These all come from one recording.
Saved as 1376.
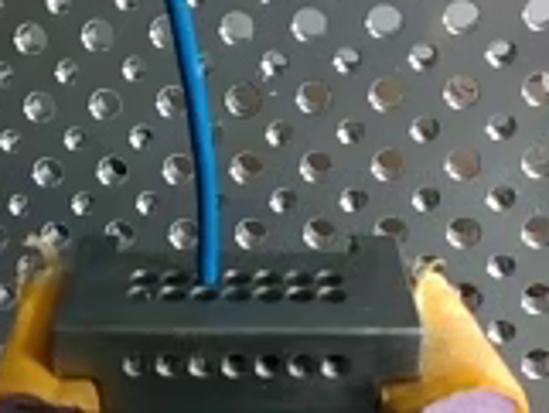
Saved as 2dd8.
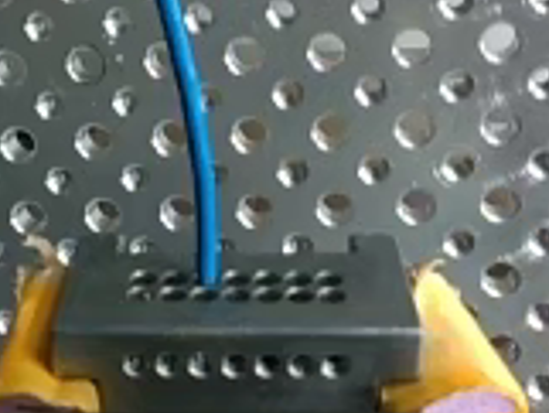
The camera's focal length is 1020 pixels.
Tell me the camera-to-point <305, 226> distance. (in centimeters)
Looks like 26.1cm.
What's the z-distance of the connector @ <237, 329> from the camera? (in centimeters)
11.4cm.
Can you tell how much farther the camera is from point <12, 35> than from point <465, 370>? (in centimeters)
That's about 12.9cm.
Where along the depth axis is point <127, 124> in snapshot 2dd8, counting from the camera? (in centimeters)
It's roughly 25.4cm from the lens.
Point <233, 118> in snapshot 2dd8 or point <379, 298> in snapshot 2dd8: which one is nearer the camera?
It's point <379, 298> in snapshot 2dd8.
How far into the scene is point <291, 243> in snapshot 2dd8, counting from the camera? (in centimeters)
Close to 26.7cm.
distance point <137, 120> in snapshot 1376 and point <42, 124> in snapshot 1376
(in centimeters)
~2.9cm
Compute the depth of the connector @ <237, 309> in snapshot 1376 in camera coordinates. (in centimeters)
11.7cm from the camera.
